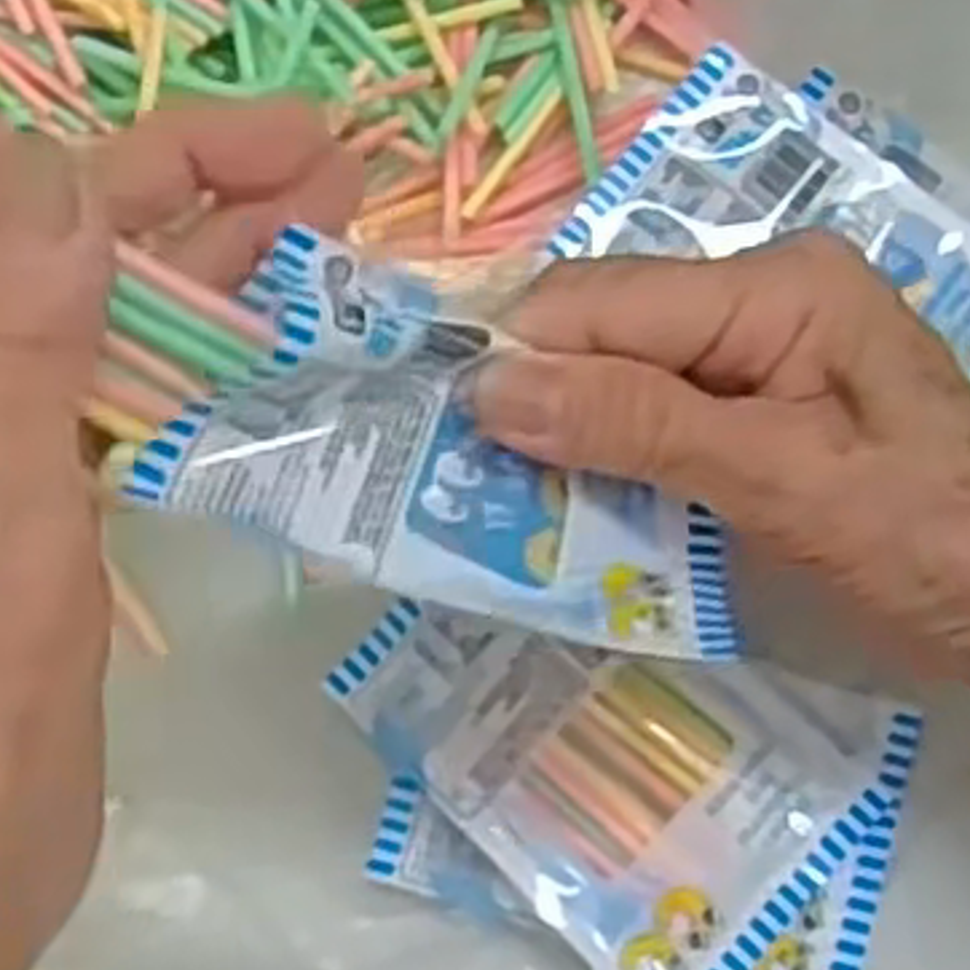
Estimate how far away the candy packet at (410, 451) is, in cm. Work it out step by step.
Edge pixels: (144, 442), (737, 653)
Physical size ≈ 10.8 cm
Apparent size = √((737 - 144)² + (653 - 442)²) = 629 px
Focal length ≈ 1700 px
Distance = focal length × physical size / apparent size = 1700 × 10.8 / 629 = 29.2 cm
